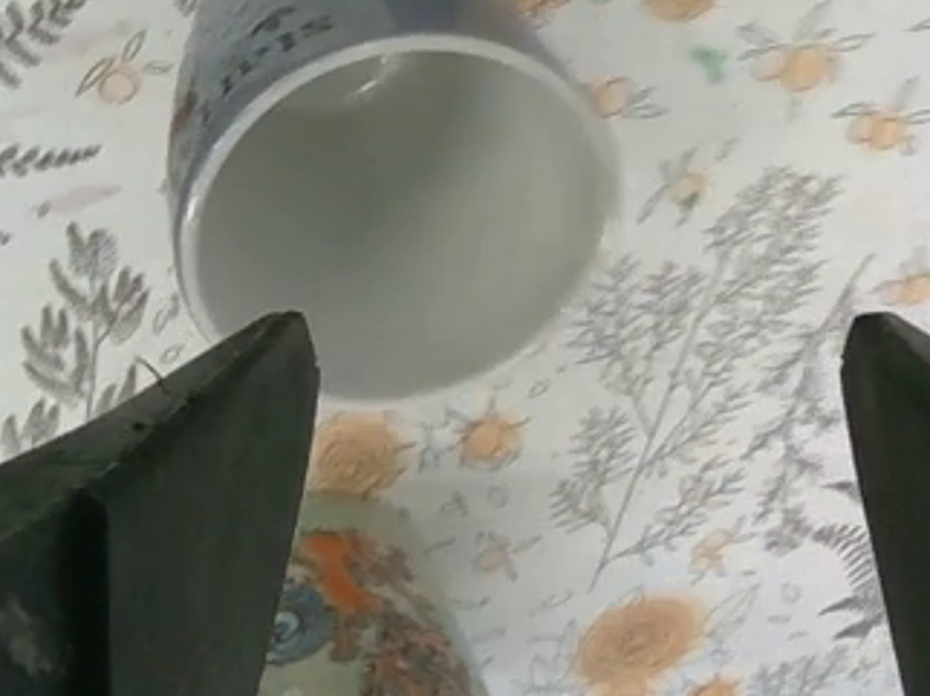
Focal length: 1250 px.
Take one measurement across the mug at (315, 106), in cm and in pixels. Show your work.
Real span: about 5.7 cm
Edges: (169, 153), (536, 38)
Span in pixels = sqrt((536 - 169)^2 + (153 - 38)^2) = 385 px
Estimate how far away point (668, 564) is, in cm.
40.1
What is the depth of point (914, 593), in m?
0.12
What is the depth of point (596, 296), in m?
0.33
